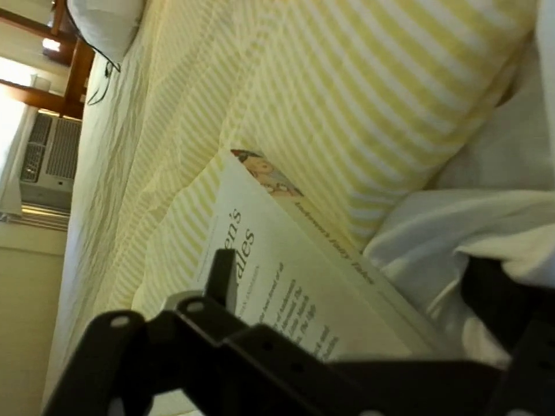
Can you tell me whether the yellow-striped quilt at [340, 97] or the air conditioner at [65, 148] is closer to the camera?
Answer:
yellow-striped quilt
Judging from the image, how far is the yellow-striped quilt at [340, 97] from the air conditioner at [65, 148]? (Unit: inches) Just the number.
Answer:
85
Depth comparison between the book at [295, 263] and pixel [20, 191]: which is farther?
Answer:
pixel [20, 191]
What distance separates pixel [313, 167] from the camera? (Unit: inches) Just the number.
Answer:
7
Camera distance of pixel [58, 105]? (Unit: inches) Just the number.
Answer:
89
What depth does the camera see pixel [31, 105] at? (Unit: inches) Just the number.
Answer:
88
